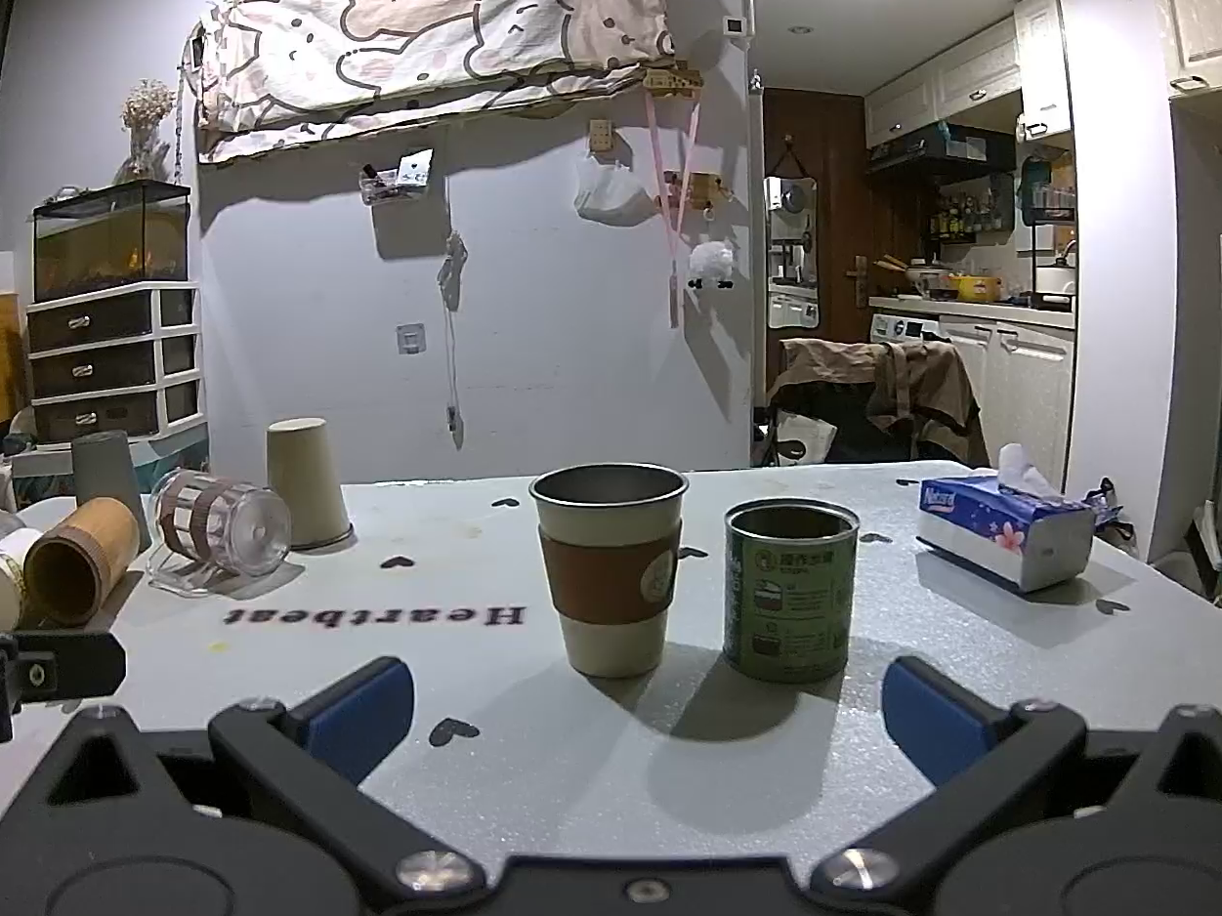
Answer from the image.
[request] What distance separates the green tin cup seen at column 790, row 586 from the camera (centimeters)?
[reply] Approximately 35.8cm.
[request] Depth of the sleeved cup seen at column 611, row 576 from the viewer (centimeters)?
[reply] Approximately 36.0cm.
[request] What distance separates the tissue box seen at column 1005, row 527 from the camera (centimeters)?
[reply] Approximately 45.7cm.
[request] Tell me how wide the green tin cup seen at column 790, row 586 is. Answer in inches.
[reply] Approximately 2.7in.
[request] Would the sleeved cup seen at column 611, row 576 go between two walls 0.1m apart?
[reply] Yes.
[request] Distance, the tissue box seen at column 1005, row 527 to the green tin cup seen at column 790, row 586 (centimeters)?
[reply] Approximately 20.0cm.
